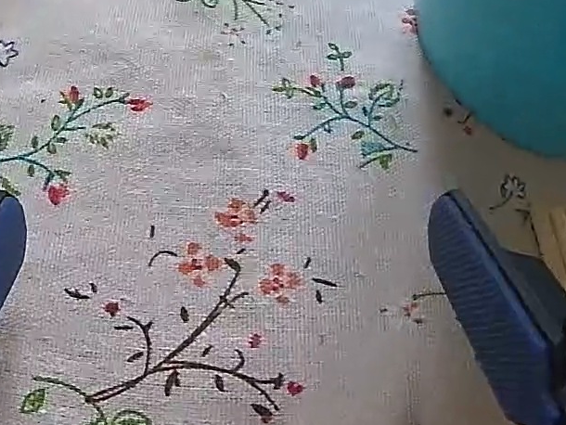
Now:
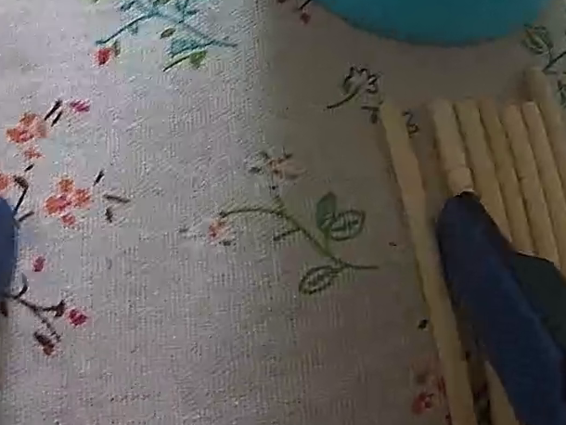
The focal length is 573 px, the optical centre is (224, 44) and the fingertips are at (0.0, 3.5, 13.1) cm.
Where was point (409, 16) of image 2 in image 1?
[551, 136]
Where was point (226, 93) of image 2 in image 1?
[411, 192]
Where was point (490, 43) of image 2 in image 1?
out of view
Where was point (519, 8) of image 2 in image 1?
out of view
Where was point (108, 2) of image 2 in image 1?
[301, 100]
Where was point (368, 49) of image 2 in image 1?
[516, 160]
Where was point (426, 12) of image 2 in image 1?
out of view
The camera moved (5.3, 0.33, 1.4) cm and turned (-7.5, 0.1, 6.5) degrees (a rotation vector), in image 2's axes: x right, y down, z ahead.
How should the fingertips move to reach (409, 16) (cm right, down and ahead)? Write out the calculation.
Same point in image 1: (551, 136)
Lens distortion: too large to triangulate
Depth ≈ 13.2 cm
Right of the camera = (x - centre x) * depth / focal length = (409 - 224) * 13.2 / 573 = 4.3 cm
Down from the camera = (y - centre y) * depth / focal length = (16 - 44) * 13.2 / 573 = -0.6 cm
From the fingertips = (right, down, depth) - fingertips = (4.3, -0.6, 13.2) - (0.0, 3.5, 13.1) = (4.3, -4.1, 0.1) cm
Is that point where the fingertips would close? no
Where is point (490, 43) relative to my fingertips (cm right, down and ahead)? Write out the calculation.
Same point in image 1: out of view, so can't triangulate
Depth ≈ 14.1 cm
Right of the camera ≈ 7.1 cm
Down from the camera ≈ 0.0 cm
From the fingertips = (right, down, depth) - fingertips = (7.1, 0.0, 14.1) - (0.0, 3.5, 13.1) = (7.1, -3.5, 1.0) cm
Is that point where the fingertips would close? no
